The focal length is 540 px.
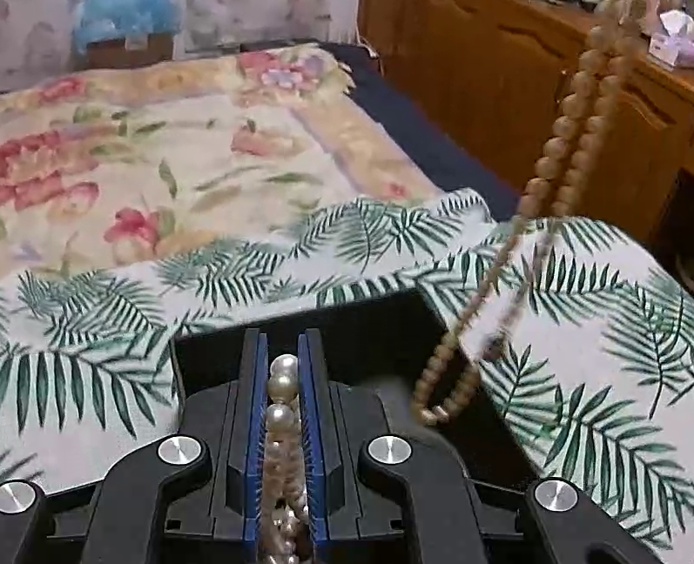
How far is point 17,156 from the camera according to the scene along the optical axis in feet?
2.942

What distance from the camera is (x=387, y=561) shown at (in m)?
0.075

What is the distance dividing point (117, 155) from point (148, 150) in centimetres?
6.2

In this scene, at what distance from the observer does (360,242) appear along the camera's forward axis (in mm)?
640

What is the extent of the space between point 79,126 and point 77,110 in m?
0.076

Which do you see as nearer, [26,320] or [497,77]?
[26,320]

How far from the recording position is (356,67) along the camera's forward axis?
1.345 m

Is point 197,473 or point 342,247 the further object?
point 342,247

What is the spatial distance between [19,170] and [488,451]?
3.187 feet

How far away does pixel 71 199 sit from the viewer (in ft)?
2.708

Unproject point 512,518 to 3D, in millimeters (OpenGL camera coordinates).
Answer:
(27, -37, -76)

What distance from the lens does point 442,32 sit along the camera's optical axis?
1.690 meters

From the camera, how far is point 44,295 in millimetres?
619

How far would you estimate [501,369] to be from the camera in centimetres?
31.7

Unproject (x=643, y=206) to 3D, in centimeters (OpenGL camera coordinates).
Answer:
(76.3, 16.6, -121.3)

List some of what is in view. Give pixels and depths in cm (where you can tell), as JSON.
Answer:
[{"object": "cluttered wooden dresser", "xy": [677, 109], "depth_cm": 104.6}, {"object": "floral blanket", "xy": [111, 178], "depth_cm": 88.3}, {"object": "white pearl necklace", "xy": [282, 435]}, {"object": "black tray", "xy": [389, 318], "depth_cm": 27.6}, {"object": "leaf-print cushion", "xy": [633, 405], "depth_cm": 30.7}]

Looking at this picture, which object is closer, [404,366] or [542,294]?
[404,366]

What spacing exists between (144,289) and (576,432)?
0.564 m
